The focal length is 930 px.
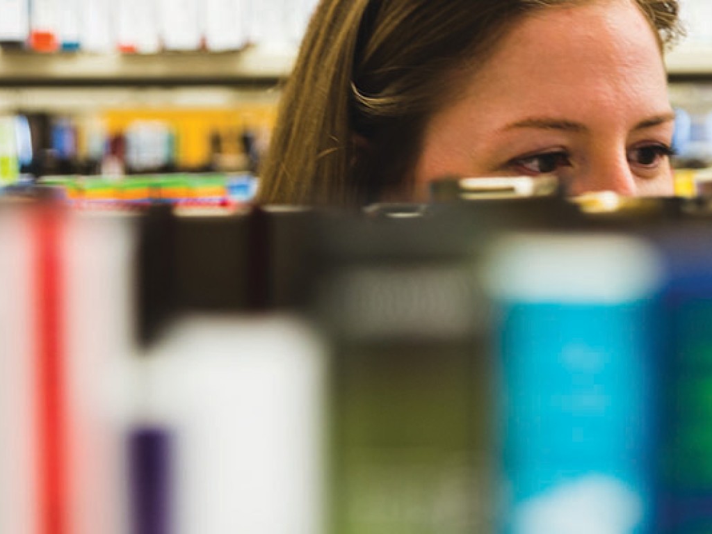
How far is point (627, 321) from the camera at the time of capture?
0.27m

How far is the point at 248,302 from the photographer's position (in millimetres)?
283

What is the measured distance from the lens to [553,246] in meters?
0.27

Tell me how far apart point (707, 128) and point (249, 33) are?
4.85 ft

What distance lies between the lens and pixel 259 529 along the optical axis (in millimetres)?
286

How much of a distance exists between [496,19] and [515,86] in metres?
0.08

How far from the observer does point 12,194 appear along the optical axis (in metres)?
0.29

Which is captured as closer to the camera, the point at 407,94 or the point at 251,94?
the point at 407,94

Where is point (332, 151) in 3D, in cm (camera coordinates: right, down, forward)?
(-2, -12, 94)

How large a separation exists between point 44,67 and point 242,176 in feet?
1.53

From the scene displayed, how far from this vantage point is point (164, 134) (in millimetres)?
3169

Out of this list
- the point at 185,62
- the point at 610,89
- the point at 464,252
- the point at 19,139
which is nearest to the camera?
the point at 464,252

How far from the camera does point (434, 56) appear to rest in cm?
97

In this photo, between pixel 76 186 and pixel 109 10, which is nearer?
pixel 76 186

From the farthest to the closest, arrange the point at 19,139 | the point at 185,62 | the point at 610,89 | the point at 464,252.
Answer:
1. the point at 19,139
2. the point at 185,62
3. the point at 610,89
4. the point at 464,252

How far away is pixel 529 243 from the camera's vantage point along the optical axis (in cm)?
27

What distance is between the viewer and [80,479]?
293 mm

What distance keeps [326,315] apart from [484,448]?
0.06 m

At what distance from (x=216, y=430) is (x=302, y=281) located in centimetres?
5

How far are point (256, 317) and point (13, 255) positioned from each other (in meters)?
0.08

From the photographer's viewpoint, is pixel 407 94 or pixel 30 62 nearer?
pixel 407 94

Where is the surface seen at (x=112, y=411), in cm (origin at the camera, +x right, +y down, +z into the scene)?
(-8, 4, 29)

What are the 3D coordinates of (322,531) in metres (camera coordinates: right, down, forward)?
(-0.01, 0.08, 0.28)
